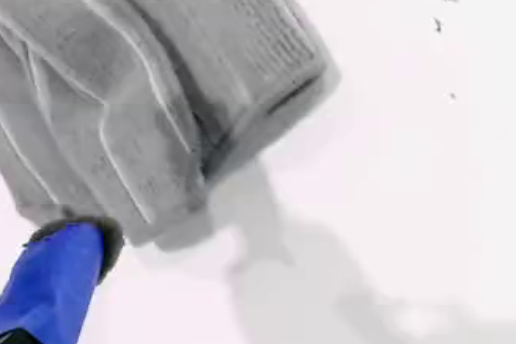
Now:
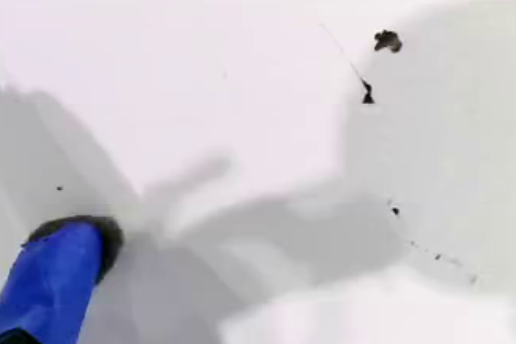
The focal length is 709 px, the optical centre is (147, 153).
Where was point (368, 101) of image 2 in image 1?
[437, 30]
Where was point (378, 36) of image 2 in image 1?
out of view
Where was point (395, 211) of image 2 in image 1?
[455, 96]
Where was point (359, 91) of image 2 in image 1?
[432, 25]
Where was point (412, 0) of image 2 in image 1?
out of view
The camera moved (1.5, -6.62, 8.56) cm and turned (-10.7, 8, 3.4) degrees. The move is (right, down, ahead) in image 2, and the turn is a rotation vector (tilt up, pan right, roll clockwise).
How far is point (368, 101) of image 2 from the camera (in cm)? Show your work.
Same point in image 1: (437, 30)
Lens distortion: small
Without the rotation = (437, 30) rotated by (10.7, -8, -3.4) degrees = (327, -118)
Parallax in y = -118 − 101 = -219 px
Pixels from centre = -118 − 153 = -271 px
Depth = (focal length × move down − pixels from centre × move ahead) / parallax = (709 × (-6.62) − (-271) × 8.56) / (-219) = (-4693.58 − (-2319.76)) / (-219) = -2373.82 / (-219) = 10.8 cm
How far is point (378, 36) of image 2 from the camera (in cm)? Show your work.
Same point in image 1: out of view, so can't triangulate
Estimated depth ≈ 10.6 cm
